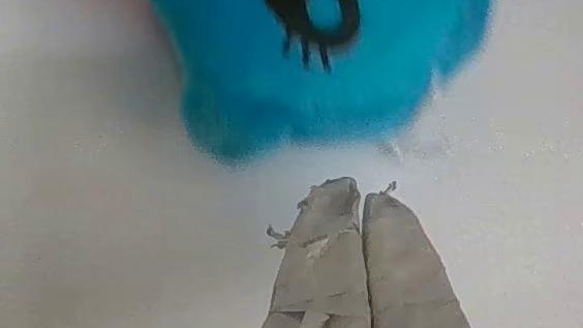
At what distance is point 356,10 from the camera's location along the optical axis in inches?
6.52

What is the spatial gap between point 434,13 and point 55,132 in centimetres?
12.2

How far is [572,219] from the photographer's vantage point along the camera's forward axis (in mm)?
260

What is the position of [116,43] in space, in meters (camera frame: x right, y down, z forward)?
(-0.061, -0.041, 0.241)

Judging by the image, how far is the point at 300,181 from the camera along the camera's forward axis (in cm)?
23.2

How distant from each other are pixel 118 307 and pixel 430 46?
0.112m

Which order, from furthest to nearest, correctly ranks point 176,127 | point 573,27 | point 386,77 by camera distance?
point 573,27, point 176,127, point 386,77

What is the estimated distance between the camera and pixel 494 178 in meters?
0.259

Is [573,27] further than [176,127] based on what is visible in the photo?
Yes

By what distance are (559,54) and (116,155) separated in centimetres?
20.2

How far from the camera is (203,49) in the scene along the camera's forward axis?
172 mm

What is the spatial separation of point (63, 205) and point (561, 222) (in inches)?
7.12

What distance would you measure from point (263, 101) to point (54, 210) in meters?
0.079

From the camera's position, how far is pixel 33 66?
0.744ft

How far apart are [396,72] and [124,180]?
0.310ft

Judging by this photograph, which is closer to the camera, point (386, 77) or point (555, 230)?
point (386, 77)

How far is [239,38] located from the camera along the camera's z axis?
16.7cm

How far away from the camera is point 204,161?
0.741 feet

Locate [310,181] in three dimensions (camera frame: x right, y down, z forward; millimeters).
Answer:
(7, 7, 232)

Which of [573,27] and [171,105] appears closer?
[171,105]

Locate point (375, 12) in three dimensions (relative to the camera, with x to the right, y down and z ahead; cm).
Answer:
(2.0, -3.6, 16.6)

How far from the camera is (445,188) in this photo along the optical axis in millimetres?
249

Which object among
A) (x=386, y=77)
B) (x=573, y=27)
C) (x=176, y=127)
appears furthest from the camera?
(x=573, y=27)
